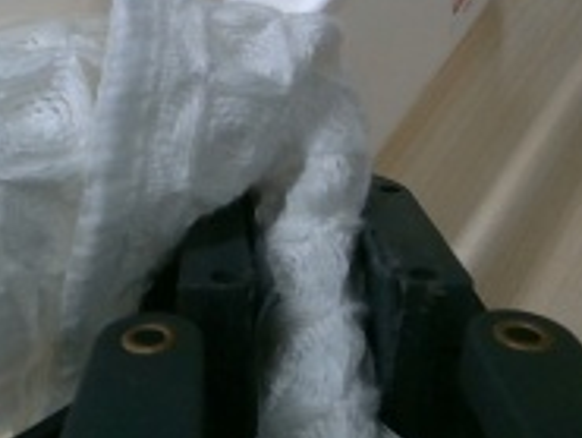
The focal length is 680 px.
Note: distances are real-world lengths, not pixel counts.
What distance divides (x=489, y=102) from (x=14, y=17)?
0.158m

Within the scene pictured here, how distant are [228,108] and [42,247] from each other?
2.8 centimetres

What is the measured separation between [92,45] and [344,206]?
0.127ft

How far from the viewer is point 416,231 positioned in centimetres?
9.0

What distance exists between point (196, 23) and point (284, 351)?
42 millimetres

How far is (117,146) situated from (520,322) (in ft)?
0.159

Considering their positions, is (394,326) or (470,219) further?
(470,219)

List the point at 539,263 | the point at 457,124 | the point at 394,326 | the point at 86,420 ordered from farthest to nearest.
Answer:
the point at 457,124, the point at 539,263, the point at 394,326, the point at 86,420

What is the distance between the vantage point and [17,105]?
0.077m

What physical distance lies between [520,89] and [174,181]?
0.155 meters

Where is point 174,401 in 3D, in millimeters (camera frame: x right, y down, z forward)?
(-11, 17, 62)

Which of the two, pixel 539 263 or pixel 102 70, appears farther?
pixel 539 263

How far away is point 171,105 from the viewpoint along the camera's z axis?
0.081 m

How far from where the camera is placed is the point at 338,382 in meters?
0.080

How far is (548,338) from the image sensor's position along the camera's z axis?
0.072 meters

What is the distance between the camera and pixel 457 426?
0.078 m

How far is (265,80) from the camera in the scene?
0.086m

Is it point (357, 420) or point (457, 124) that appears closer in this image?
point (357, 420)

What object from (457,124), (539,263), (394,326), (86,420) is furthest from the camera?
(457,124)

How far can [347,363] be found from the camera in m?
0.082

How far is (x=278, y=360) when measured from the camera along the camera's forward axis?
0.271 feet

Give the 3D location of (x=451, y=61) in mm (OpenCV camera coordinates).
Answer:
(51, -50, 219)

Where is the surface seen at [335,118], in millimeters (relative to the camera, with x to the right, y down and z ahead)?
(6, -14, 95)
